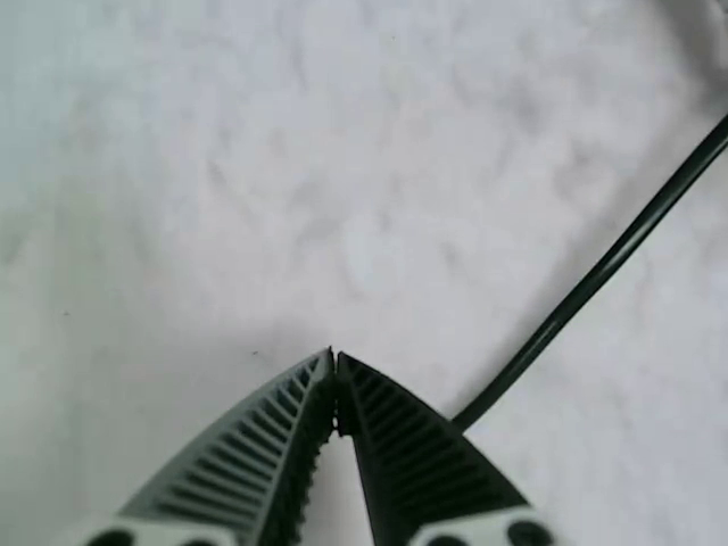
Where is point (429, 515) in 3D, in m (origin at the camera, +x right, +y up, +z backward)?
(0.010, -0.038, -0.080)

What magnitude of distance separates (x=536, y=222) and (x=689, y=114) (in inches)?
1.99

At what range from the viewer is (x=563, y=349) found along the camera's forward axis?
133 mm

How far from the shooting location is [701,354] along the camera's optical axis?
0.129m

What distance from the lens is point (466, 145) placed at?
0.145m

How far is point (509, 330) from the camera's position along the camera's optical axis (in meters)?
0.135

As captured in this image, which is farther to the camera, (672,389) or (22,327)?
(22,327)

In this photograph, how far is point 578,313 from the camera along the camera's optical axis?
13.4 cm

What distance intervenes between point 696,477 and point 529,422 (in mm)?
41

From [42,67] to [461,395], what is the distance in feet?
0.546

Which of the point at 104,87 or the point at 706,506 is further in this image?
the point at 104,87

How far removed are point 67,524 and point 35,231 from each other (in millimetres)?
86

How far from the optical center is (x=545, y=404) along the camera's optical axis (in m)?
0.131

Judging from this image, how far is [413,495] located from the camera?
0.084 meters

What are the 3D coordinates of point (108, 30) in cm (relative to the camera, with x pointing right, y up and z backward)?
(-8.3, 7.8, -16.6)

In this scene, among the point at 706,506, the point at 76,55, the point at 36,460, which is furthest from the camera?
the point at 76,55

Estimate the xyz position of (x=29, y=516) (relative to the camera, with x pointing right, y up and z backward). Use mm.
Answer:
(-94, -68, -143)

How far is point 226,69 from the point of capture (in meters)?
0.158

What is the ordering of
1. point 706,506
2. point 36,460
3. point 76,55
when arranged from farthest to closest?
point 76,55, point 36,460, point 706,506

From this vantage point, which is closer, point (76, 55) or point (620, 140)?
point (620, 140)

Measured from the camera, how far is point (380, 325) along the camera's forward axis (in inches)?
5.50

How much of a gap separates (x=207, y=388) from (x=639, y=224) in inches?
4.88
